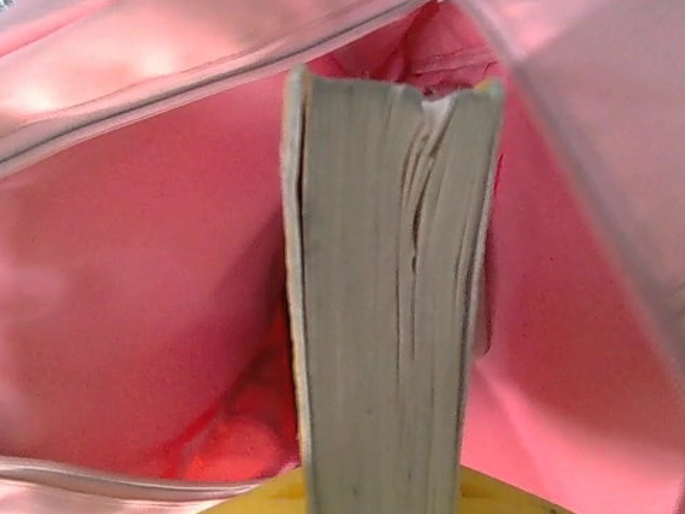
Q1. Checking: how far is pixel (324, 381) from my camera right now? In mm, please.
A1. 56 mm.

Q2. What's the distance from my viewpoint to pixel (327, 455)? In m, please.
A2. 0.056 m, roughly.

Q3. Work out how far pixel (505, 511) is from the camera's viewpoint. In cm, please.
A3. Estimated at 7.0 cm.

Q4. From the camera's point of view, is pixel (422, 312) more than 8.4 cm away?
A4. No.

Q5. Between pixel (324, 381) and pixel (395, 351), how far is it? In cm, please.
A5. Just about 0.8 cm.

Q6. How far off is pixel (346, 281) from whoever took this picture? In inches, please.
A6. The camera is 2.2 in from pixel (346, 281).

